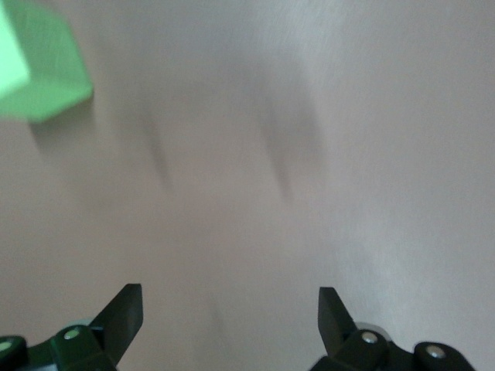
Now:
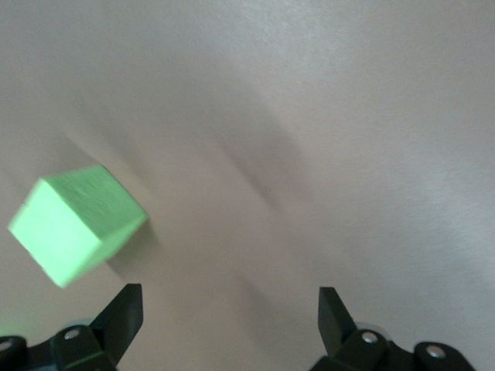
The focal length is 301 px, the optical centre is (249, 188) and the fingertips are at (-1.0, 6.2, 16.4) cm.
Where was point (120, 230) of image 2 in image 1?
[56, 83]
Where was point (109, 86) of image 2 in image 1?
out of view
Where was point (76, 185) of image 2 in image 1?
[30, 19]
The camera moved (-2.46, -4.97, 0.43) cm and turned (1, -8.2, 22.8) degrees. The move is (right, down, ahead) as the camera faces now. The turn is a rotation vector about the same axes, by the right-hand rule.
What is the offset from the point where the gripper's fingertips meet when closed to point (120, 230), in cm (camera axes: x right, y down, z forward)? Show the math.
Same point in image 1: (56, 83)
Lens distortion: small
With the camera's turn undone = (56, 83) rotated by (-1, 8.2, -22.8) degrees = (90, 165)
Parallax in y = 165 - 230 = -65 px
Pixels from centre = 165 - 188 = -23 px
Depth = (focal length * move down - pixels from centre * move ahead) / parallax = (301 * (-4.97) - (-23) * 0.43) / (-65) = (-1495.97 - (-9.89)) / (-65) = -1486.08 / (-65) = 22.9 cm
Right of the camera = (x - centre x) * depth / focal length = (120 - 249) * 22.9 / 301 = -9.8 cm
Down from the camera = (y - centre y) * depth / focal length = (230 - 188) * 22.9 / 301 = 3.2 cm
Offset = (right, down, depth) - fingertips = (-9.8, 3.2, 22.9) - (-1.0, 6.2, 16.4) = (-8.8, -3.0, 6.5) cm
Would closing now pinch that exact spot? no
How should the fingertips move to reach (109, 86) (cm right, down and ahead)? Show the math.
Same point in image 1: out of view, so can't triangulate
Depth ~ 24.1 cm
Right of the camera ~ -11.4 cm
Down from the camera ~ -8.3 cm
Offset = (right, down, depth) - fingertips = (-11.4, -8.3, 24.1) - (-1.0, 6.2, 16.4) = (-10.4, -14.5, 7.7) cm
Would closing now pinch that exact spot? no
